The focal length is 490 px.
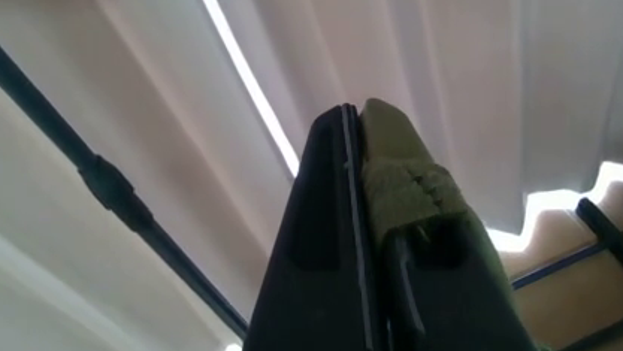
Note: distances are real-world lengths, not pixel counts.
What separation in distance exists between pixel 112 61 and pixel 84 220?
0.27 metres

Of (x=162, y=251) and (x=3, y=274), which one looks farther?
(x=3, y=274)

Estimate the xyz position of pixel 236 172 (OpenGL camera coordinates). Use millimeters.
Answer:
(-117, 7, -771)

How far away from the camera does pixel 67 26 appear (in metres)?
0.53

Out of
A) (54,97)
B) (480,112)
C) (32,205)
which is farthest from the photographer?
(480,112)

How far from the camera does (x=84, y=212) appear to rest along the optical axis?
73.2 centimetres

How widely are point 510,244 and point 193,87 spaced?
848 mm

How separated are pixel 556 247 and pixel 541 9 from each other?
604 mm

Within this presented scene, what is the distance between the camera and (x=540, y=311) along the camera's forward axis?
1.05m

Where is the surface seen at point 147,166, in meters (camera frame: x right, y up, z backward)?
(-0.231, 0.014, -0.691)

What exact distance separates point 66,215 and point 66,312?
284mm

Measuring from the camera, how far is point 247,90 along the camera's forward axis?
2.064ft

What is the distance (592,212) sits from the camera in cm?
111.6

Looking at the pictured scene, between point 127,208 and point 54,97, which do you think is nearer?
point 127,208

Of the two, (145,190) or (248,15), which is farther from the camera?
(145,190)

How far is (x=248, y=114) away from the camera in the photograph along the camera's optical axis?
2.163 ft

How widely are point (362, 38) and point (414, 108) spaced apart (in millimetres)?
155

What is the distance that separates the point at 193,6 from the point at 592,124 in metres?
0.82

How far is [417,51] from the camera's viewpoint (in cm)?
70.3

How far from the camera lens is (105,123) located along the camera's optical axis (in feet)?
2.02

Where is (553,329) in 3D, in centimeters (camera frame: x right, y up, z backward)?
(50.1, -31.8, -102.0)

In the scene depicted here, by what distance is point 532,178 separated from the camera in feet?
3.49

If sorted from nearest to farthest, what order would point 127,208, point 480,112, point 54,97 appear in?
point 127,208 → point 54,97 → point 480,112
